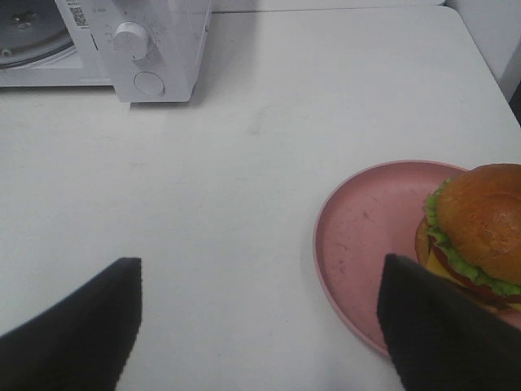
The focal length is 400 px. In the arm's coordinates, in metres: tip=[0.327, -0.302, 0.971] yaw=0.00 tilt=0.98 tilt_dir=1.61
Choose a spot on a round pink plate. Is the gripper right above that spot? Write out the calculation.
Round pink plate: pixel (362, 236)
Where the gripper would land: below the picture
Gap right in the picture ≈ 0.090 m
Gap up in the picture ≈ 0.134 m
Picture right, in the arm's axes = (cos(yaw), sin(yaw)) = (cos(0.00), sin(0.00)) = (1.000, 0.000)
Picture up, in the arm's axes = (-sin(yaw), cos(yaw)) = (0.000, 1.000)
Move = gap right × picture right + gap up × picture up = 0.090 × (1.000, 0.000) + 0.134 × (0.000, 1.000) = (0.090, 0.134) m
New position = tip + move = (0.327, -0.302) + (0.090, 0.134) = (0.417, -0.168) m
Length of the move = √(0.090² + 0.134²) = 0.161 m
Lined up (within 0.02 m)? 0.161 ≥ 0.02, so no
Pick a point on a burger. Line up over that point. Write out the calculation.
Burger: pixel (478, 230)
Where the gripper would land: below the picture
Gap right in the picture ≈ 0.138 m
Gap up in the picture ≈ 0.082 m
Picture right, in the arm's axes = (cos(yaw), sin(yaw)) = (cos(0.00), sin(0.00)) = (1.000, 0.000)
Picture up, in the arm's axes = (-sin(yaw), cos(yaw)) = (0.000, 1.000)
Move = gap right × picture right + gap up × picture up = 0.138 × (1.000, 0.000) + 0.082 × (0.000, 1.000) = (0.138, 0.082) m
New position = tip + move = (0.327, -0.302) + (0.138, 0.082) = (0.465, -0.220) m
Length of the move = √(0.138² + 0.082²) = 0.161 m
Lined up already (within 0.02 m)? 0.161 ≥ 0.02, so no
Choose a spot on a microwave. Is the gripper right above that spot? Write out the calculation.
Microwave: pixel (139, 49)
Where the gripper would land: below the picture
Gap right in the picture ≈ -0.134 m
Gap up in the picture ≈ 0.331 m
Picture right, in the arm's axes = (cos(yaw), sin(yaw)) = (cos(0.00), sin(0.00)) = (1.000, 0.000)
Picture up, in the arm's axes = (-sin(yaw), cos(yaw)) = (0.000, 1.000)
Move = gap right × picture right + gap up × picture up = -0.134 × (1.000, 0.000) + 0.331 × (0.000, 1.000) = (-0.134, 0.331) m
New position = tip + move = (0.327, -0.302) + (-0.134, 0.331) = (0.193, 0.029) m
Length of the move = √((-0.134)² + 0.331²) = 0.357 m
Lined up (within 0.02 m)? 0.357 ≥ 0.02, so no
